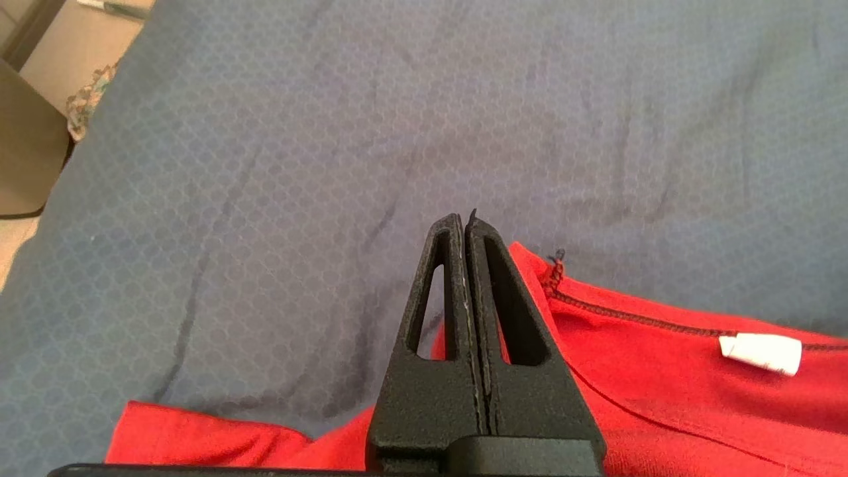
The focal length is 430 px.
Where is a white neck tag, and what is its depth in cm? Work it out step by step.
Location: (758, 352)
Edge pixels: (719, 340), (801, 359)
Span in pixels = √((801 − 719)² + (359 − 340)²) = 84 px
Real span ≈ 3.3 cm
Depth = focal length × real span ÷ span in pixels = 430 × 3.3 ÷ 84 = 16.9 cm
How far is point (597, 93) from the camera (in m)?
0.23
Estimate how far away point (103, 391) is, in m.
0.17
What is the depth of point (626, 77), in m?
0.24
